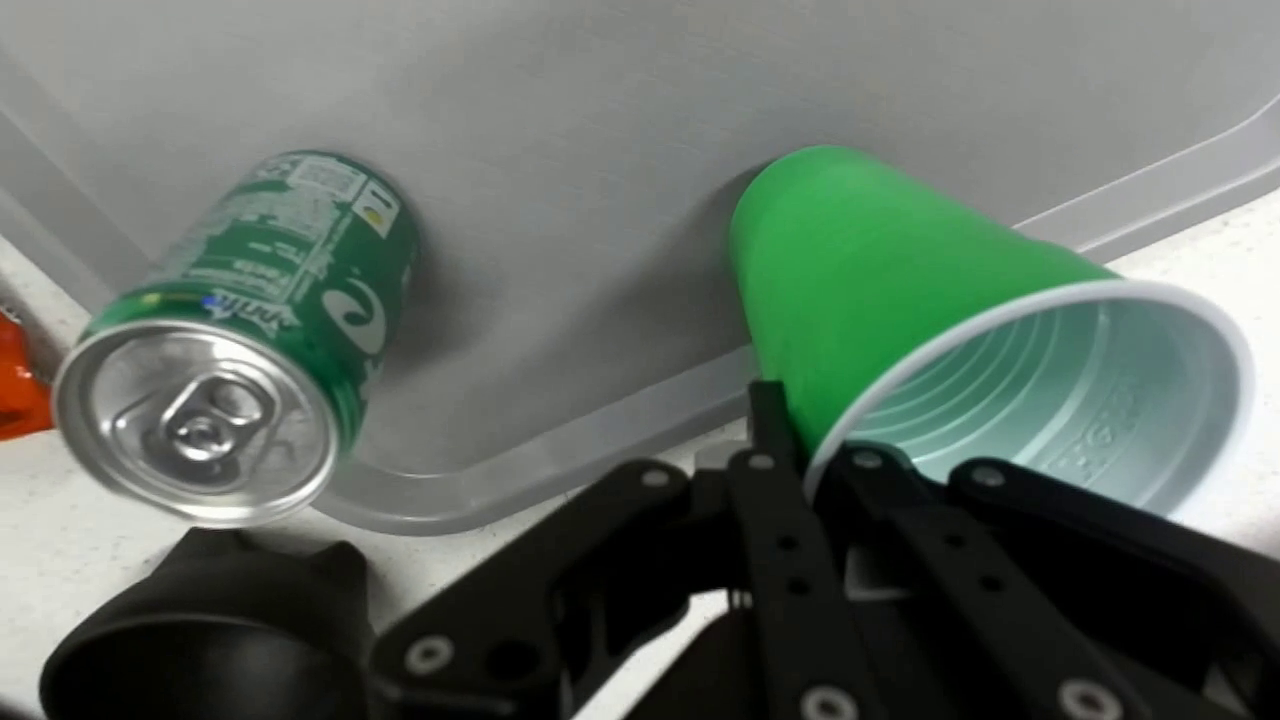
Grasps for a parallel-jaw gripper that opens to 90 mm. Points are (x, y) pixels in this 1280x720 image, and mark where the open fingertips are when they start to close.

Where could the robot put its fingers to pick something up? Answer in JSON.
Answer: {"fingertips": [[73, 267], [403, 421]]}

